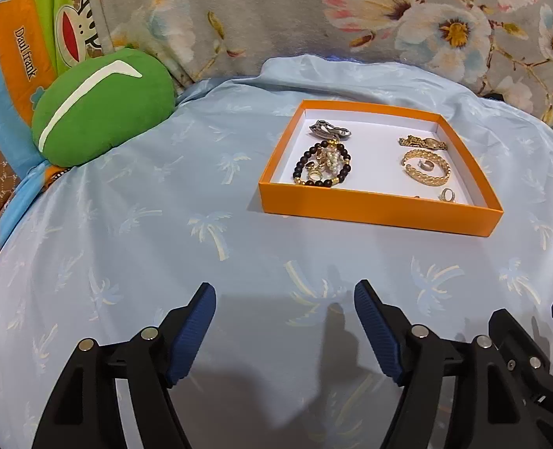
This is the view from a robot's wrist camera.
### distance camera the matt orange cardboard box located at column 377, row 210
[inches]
Around 6.6 in.

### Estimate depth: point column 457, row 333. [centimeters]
Around 10.7 cm.

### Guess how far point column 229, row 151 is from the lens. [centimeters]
Around 27.6 cm.

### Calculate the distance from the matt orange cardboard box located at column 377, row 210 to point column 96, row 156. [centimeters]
Around 48.5 cm.

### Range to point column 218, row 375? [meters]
Around 0.112 m.

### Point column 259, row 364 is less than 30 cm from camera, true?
Yes.

